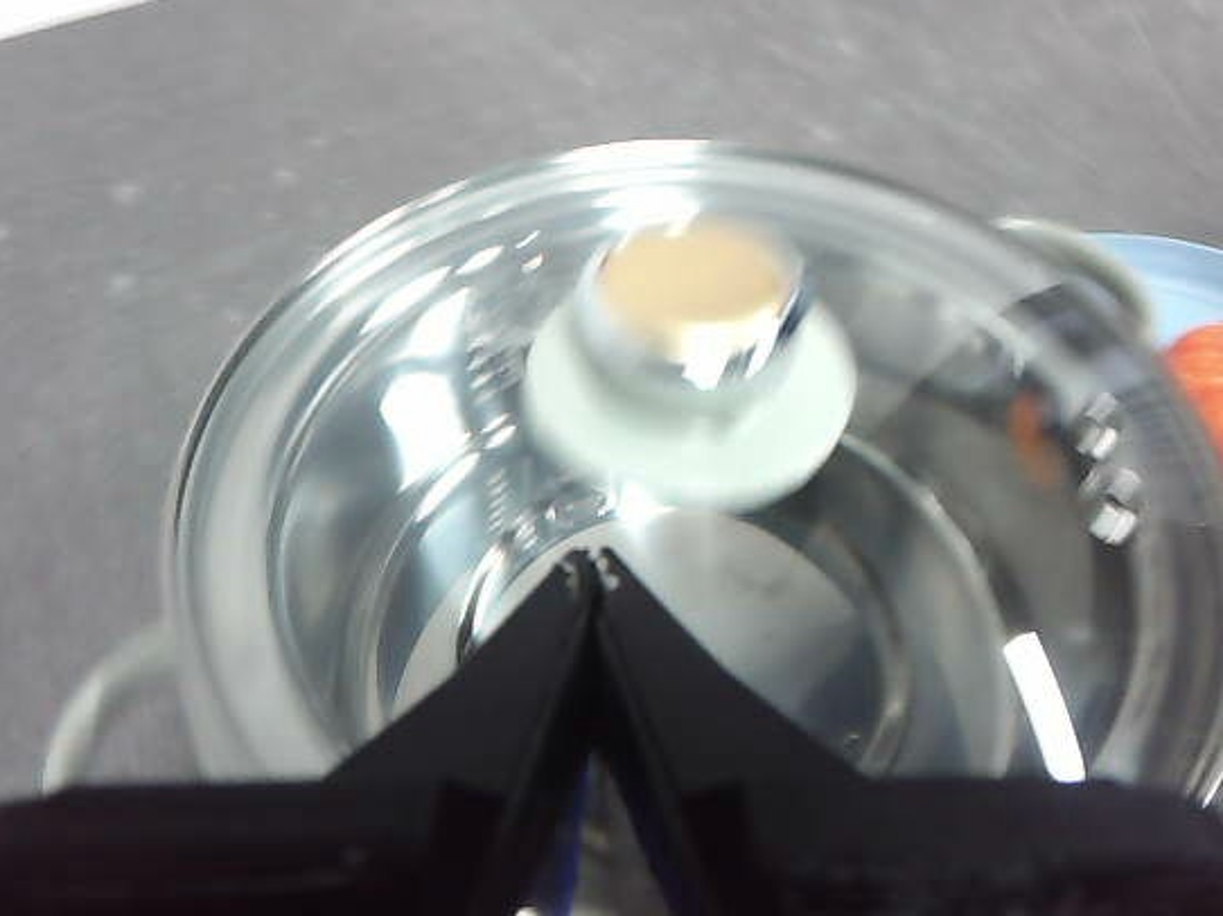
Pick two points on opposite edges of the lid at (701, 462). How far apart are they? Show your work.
True span ≈ 24.2 cm
Opposite edges: (186, 452), (1221, 473)
Apparent span = √((1221 − 186)² + (473 − 452)²) = 1035 px
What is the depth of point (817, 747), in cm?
8.3
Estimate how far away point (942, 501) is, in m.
0.296
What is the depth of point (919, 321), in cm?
28.9
